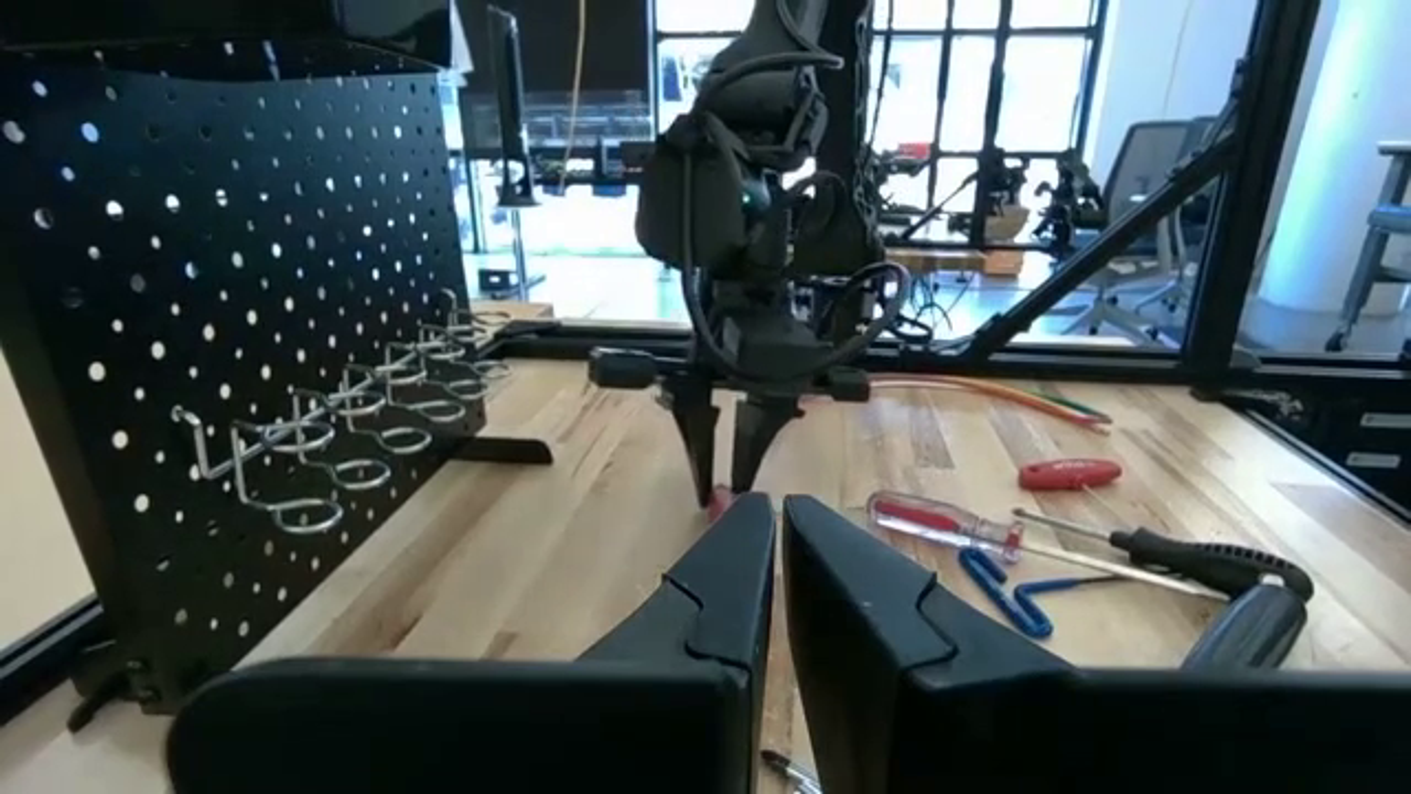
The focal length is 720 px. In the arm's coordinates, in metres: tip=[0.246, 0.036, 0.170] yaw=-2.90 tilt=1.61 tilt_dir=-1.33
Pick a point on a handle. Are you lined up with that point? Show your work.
Handle: pixel (1226, 565)
Spot straight below the gripper: below the image
Gap right in the image ≈ 0.281 m
Gap up in the image ≈ 0.258 m
Image right, in the arm's axes = (cos(yaw), sin(yaw)) = (cos(-2.90), sin(-2.90)) = (-0.971, -0.239)
Image up, in the arm's axes = (-sin(yaw), cos(yaw)) = (0.239, -0.971)
Move = gap right · image right + gap up · image up = 0.281 · (-0.971, -0.239) + 0.258 · (0.239, -0.971) = (-0.211, -0.318) m
Target = tip + move = (0.246, 0.036) + (-0.211, -0.318) = (0.035, -0.282) m
Distance to move = √((-0.211)² + (-0.318)²) = 0.382 m
Lined up (within 0.02 m)? 0.382 ≥ 0.02, so no
